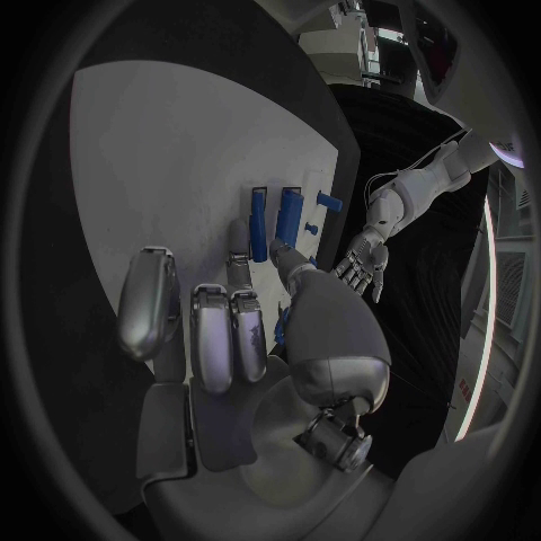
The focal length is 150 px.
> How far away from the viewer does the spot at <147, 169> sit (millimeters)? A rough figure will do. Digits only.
60
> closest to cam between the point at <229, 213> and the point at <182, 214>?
point at <182, 214>
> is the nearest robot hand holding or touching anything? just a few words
maybe touching a blue piece
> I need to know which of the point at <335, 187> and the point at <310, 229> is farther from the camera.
point at <335, 187>
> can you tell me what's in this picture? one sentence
a fisheye view of a metallic robot hand reaching over a pale table with several blue cylindrical pieces on it, with another robot arm and hand off to the right.
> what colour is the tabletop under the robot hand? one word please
white
